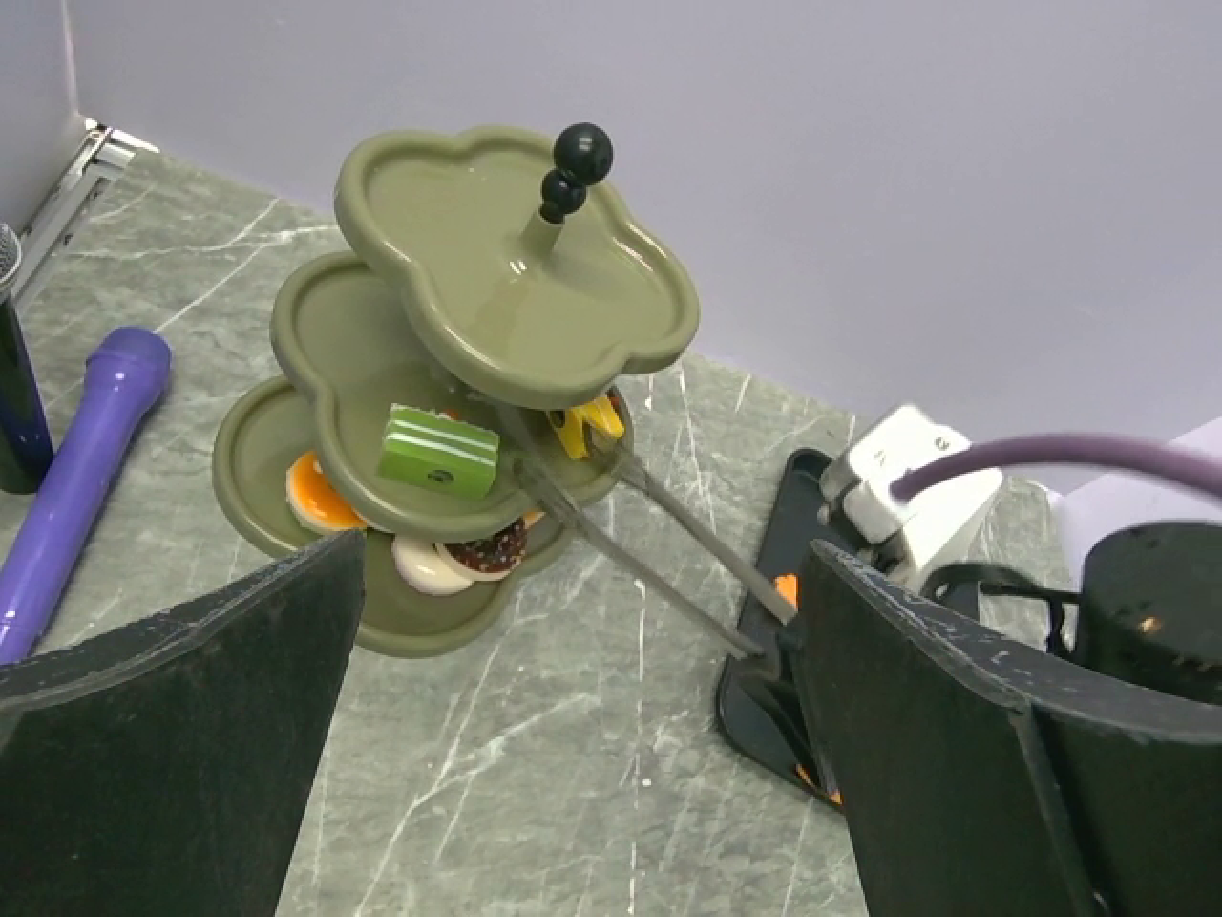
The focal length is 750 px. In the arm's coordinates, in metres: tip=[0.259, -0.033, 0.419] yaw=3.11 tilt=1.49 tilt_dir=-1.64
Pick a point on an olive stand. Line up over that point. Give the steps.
Olive stand: pixel (459, 230)
Where the gripper would land: (305, 826)
Offset right in the picture ≈ -0.016 m, ignoring height (the point only appears right of the landing spot because of the viewpoint)
Offset up in the picture ≈ 0.252 m
Picture right, in the arm's axes = (cos(yaw), sin(yaw)) = (cos(3.11), sin(3.11)) = (-1.000, 0.032)
Picture up, in the arm's axes = (-sin(yaw), cos(yaw)) = (-0.032, -1.000)
Move = offset right · picture right + offset up · picture up = -0.016 · (-1.000, 0.032) + 0.252 · (-0.032, -1.000) = (0.008, -0.253) m
New position = tip + move = (0.259, -0.033) + (0.008, -0.253) = (0.267, -0.286) m
Length of the move = √(0.008² + (-0.253)²) = 0.253 m
Lined up already (within 0.02 m)? 0.253 ≥ 0.02, so no
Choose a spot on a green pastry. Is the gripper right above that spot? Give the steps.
Green pastry: pixel (438, 449)
Where the gripper would land: (305, 826)
Offset right in the picture ≈ 0.010 m
Offset up in the picture ≈ 0.173 m
Picture right, in the arm's axes = (cos(yaw), sin(yaw)) = (cos(3.11), sin(3.11)) = (-1.000, 0.032)
Picture up, in the arm's axes = (-sin(yaw), cos(yaw)) = (-0.032, -1.000)
Move = offset right · picture right + offset up · picture up = 0.010 · (-1.000, 0.032) + 0.173 · (-0.032, -1.000) = (-0.016, -0.173) m
New position = tip + move = (0.259, -0.033) + (-0.016, -0.173) = (0.243, -0.206) m
Length of the move = √((-0.016)² + (-0.173)²) = 0.174 m
Lined up (within 0.02 m)? 0.174 ≥ 0.02, so no
